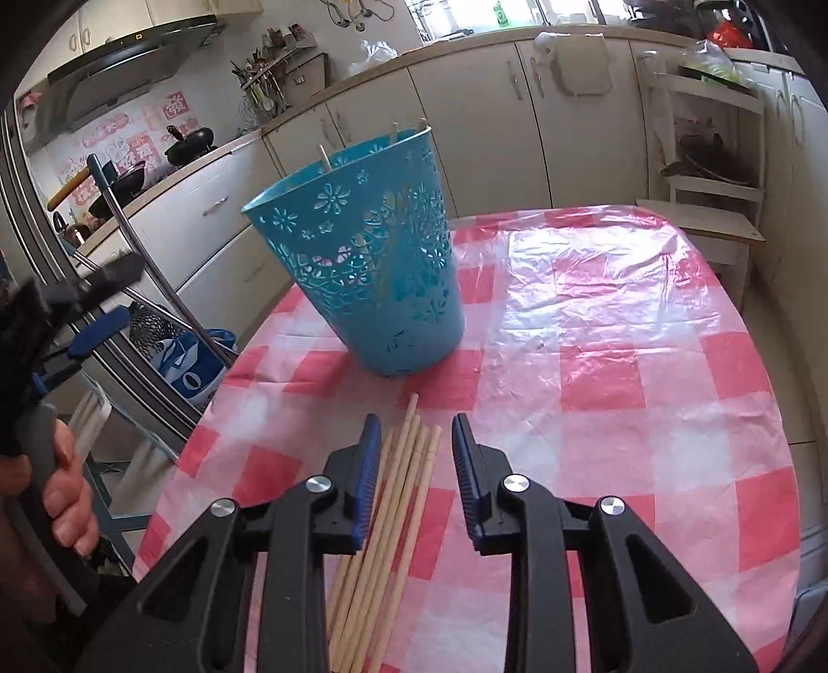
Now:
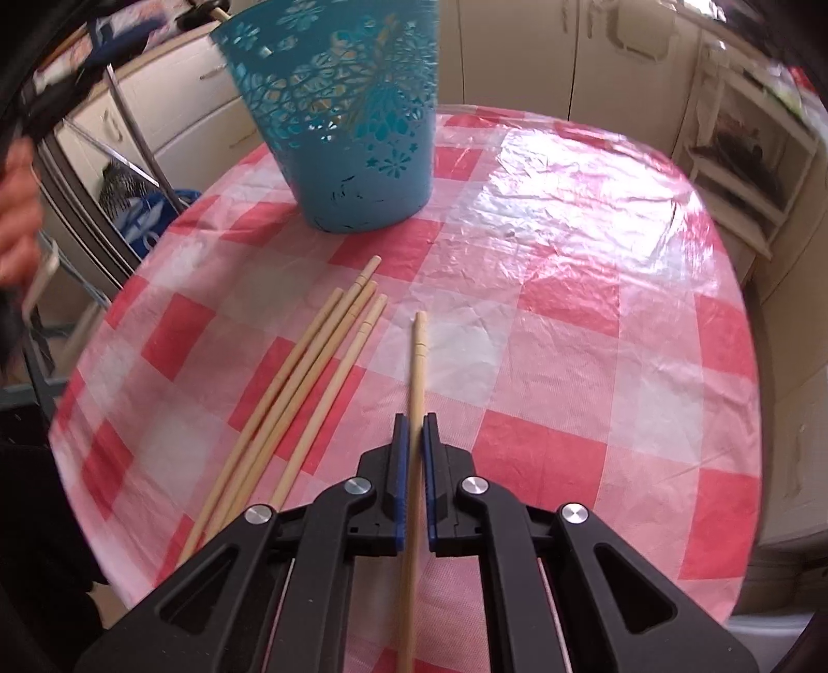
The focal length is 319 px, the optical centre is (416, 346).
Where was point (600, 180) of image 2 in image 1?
[598, 262]
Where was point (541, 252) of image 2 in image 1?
[568, 354]
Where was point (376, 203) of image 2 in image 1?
[425, 347]
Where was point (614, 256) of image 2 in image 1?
[628, 335]
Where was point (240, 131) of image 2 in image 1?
[251, 264]
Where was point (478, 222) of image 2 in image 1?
[512, 342]
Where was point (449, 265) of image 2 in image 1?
[499, 388]
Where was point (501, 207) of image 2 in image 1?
[526, 321]
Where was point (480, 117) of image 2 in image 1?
[481, 228]
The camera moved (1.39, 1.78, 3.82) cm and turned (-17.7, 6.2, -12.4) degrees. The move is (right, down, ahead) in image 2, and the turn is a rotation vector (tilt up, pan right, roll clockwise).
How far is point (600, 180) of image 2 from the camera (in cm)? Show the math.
Match in image 1: (598, 262)
Lens distortion: too large to triangulate
Depth by eye ~ 20.6 cm
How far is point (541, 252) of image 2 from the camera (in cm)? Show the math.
Match in image 1: (568, 354)
Lens distortion: too large to triangulate
Depth by eye ~ 17.3 cm
